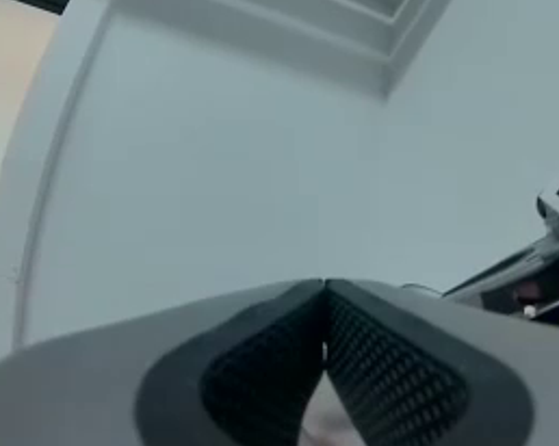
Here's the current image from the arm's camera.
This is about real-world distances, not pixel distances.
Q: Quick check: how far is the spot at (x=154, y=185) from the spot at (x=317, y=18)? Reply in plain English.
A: Close to 74.6cm.
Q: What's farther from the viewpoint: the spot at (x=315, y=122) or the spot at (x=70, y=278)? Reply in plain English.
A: Looks like the spot at (x=315, y=122).
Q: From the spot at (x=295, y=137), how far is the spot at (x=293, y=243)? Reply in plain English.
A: I'd say 30.8cm.
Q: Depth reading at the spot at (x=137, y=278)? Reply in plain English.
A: About 81.1cm from the camera.
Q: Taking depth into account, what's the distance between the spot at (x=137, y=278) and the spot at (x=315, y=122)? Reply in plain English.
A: About 65.3cm.
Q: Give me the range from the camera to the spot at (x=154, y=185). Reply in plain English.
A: Around 81.0cm.
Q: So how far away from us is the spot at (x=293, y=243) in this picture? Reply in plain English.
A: The camera is 94.9cm from the spot at (x=293, y=243).
